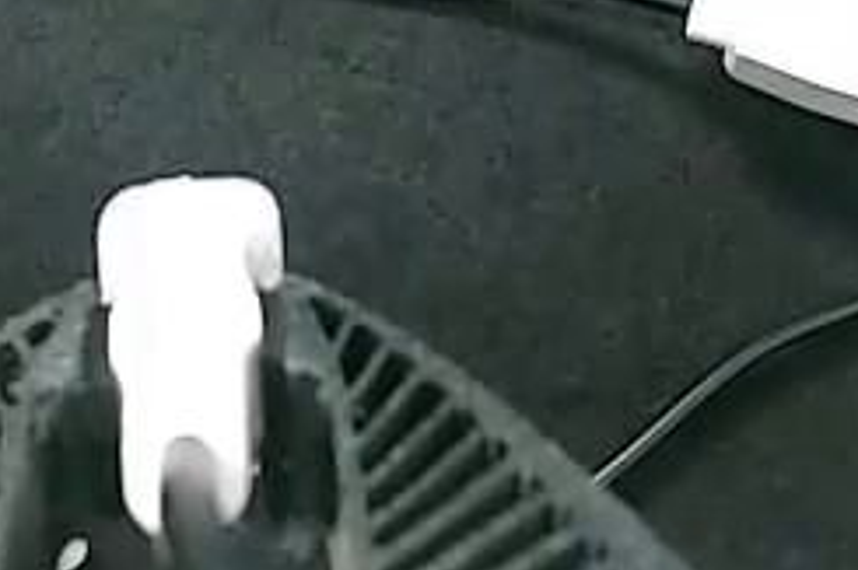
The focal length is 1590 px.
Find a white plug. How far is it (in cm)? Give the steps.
Location: (183, 288)
Endpoints: (109, 359), (262, 347)
Size in pixels = sqrt((262 - 109)^2 + (359 - 347)^2) = 153 px
Physical size: about 1.2 cm
Distance from the camera = focal length * physical size / size in pixels = 1590 * 1.2 / 153 = 12.5 cm
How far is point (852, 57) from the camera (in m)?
0.24
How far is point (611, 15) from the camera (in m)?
0.27
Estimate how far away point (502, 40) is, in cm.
27.1
